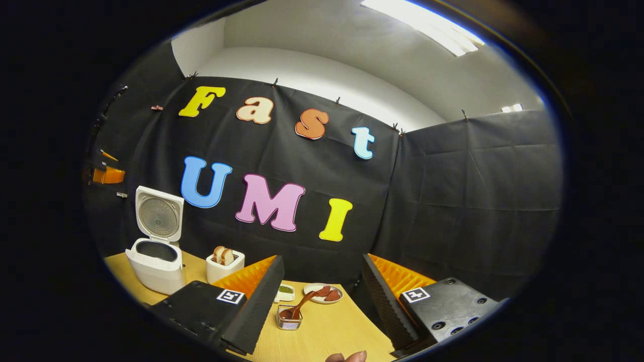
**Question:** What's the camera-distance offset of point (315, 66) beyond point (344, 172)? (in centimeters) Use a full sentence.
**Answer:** Along the viewing axis, point (315, 66) lies beyond point (344, 172) by 18.5 cm.

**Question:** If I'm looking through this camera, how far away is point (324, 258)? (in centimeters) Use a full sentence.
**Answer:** The picture puts point (324, 258) at a depth of 94.1 cm.

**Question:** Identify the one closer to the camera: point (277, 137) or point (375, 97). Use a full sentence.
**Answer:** Measured from the camera, the closer of point (277, 137) and point (375, 97) is point (277, 137).

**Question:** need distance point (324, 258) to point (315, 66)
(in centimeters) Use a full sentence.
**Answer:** Measured in 3D, the distance from point (324, 258) to point (315, 66) is 197.0 cm.

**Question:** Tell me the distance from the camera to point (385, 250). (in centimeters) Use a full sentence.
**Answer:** From where the picture was taken, point (385, 250) is about 96.0 cm away.

